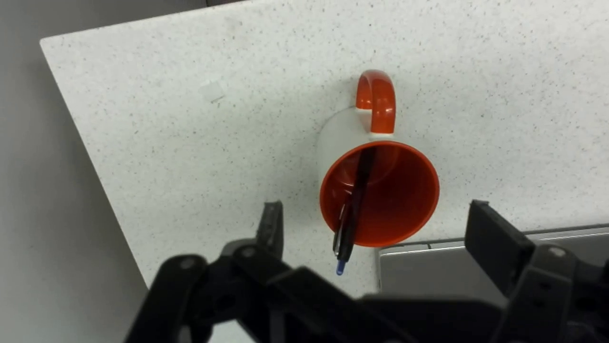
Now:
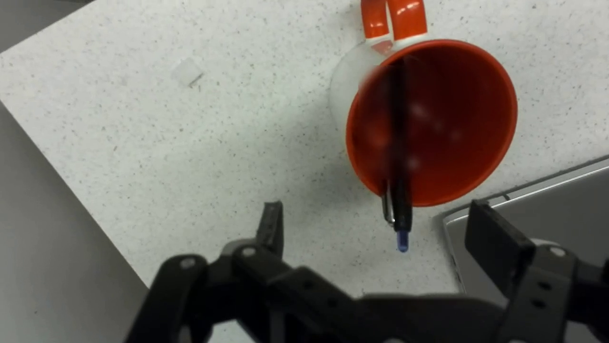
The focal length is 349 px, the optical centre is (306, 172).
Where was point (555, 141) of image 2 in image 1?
hidden
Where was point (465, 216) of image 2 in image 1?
[397, 252]
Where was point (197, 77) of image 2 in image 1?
[219, 97]
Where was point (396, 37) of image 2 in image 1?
[372, 130]
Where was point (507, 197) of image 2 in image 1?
[429, 246]
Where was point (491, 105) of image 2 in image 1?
[424, 188]
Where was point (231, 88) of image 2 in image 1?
[243, 112]
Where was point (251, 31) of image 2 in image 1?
[271, 75]
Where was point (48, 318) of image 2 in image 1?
[39, 254]
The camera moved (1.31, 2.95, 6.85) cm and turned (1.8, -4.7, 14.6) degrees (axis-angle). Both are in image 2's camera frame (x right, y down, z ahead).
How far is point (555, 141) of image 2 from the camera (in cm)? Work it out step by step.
Same point in image 1: hidden, so can't triangulate
Estimated depth ≈ 27.7 cm
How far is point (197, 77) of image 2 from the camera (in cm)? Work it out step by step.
Same point in image 1: (219, 97)
Lens distortion: small
Corrected for the turn = (219, 97) rotated by (-1.8, 4.7, -14.6) degrees = (235, 130)
Parallax in y = 130 − 77 = 53 px
Pixels from centre = 130 − 172 = -42 px
Depth = (focal length × move down − pixels from centre × move ahead) ÷ parallax = (349 × 2.95 − (-42) × 6.85) ÷ 53 = (1029.55 − (-287.7)) ÷ 53 = 1317.25 ÷ 53 = 24.9 cm
